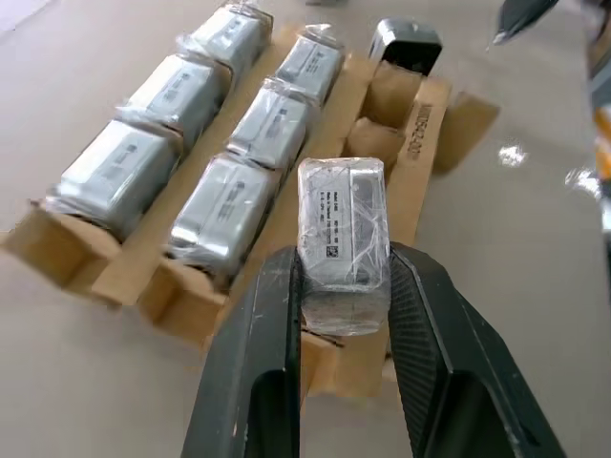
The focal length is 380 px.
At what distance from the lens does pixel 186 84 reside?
0.539 feet

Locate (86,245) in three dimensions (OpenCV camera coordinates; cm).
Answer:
(-9.0, 0.6, 15.1)

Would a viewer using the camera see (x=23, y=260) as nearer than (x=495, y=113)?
Yes

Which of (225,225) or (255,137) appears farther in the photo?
(255,137)

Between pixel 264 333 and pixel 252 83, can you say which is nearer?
pixel 264 333

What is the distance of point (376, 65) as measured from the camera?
0.212 metres

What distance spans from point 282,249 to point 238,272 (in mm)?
46

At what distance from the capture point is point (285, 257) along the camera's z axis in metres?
0.091

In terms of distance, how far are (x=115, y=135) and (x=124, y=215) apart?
34mm

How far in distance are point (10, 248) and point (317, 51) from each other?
0.518 feet

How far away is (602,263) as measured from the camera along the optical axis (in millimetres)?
216

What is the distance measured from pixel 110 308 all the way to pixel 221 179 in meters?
0.072

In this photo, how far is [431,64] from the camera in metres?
0.245

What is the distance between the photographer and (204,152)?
6.50 inches

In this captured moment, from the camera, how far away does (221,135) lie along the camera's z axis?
0.171 metres

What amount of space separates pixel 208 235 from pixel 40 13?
20.5 centimetres

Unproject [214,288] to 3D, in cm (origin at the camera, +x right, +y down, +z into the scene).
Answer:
(-3.3, 2.0, 13.3)

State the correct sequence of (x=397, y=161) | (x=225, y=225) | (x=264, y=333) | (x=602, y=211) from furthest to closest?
(x=602, y=211) > (x=397, y=161) > (x=225, y=225) > (x=264, y=333)

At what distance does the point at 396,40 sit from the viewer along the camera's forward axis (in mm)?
226

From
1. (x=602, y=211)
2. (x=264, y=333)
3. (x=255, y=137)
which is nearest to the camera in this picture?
(x=264, y=333)

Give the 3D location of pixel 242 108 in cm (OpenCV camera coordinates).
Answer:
(-3.1, -6.0, 17.9)

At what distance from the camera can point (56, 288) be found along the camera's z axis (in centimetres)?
15.6
